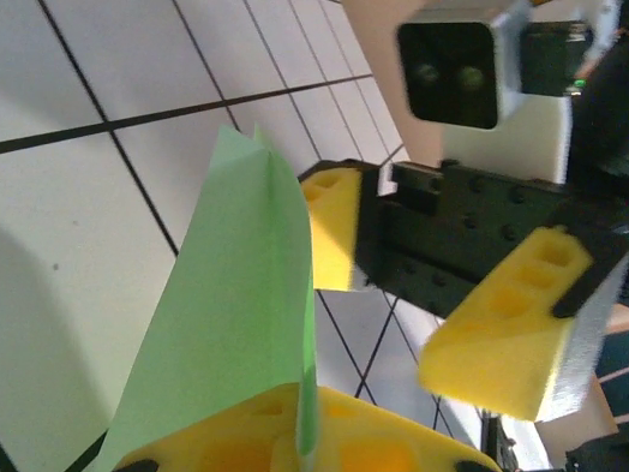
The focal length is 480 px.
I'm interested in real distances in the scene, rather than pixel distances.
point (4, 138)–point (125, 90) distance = 7.0 cm
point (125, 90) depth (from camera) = 21.3 cm
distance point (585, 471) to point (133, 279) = 43.2 cm
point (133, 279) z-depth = 18.2 cm
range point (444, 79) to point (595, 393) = 74.1 cm
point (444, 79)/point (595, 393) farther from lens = point (595, 393)
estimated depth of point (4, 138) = 15.4 cm
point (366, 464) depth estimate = 7.2 cm
